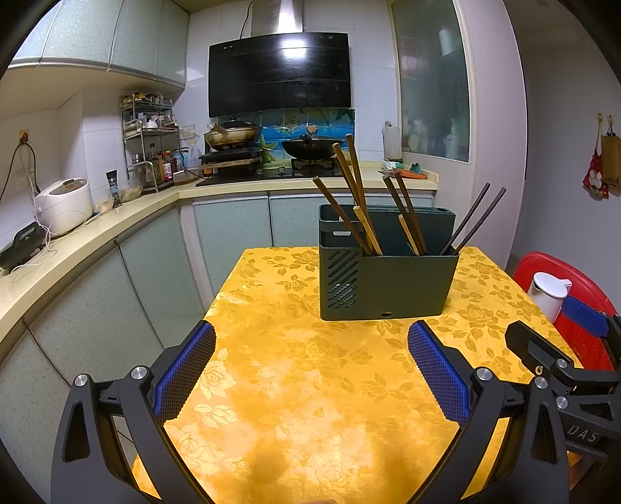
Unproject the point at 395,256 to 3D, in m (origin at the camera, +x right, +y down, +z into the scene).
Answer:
(0.115, -0.001, 0.307)

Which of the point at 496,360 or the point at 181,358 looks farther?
the point at 496,360

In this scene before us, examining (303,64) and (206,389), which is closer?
(206,389)

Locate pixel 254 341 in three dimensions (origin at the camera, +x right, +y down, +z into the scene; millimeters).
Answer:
(-82, 123, 329)

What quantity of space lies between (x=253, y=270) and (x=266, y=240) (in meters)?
0.579

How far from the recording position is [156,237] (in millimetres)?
822

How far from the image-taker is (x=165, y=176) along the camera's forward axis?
1159mm

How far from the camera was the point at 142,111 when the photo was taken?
3.028ft

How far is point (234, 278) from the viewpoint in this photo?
486mm

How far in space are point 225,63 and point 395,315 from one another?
155.4cm

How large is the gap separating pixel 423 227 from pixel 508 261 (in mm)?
919

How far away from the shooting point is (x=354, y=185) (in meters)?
0.257

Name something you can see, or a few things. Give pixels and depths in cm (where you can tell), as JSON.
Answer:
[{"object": "rice cooker", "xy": [63, 205]}, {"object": "dark green utensil holder", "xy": [388, 278], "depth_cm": 32.4}, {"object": "kitchen counter", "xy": [78, 248]}, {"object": "yellow flowered table", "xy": [311, 388], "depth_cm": 25.6}]

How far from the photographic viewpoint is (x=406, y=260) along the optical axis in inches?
12.12

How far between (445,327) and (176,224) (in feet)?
3.610

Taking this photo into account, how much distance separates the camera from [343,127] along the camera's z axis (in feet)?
4.391

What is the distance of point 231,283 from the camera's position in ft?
1.541

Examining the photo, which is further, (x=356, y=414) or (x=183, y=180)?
(x=183, y=180)
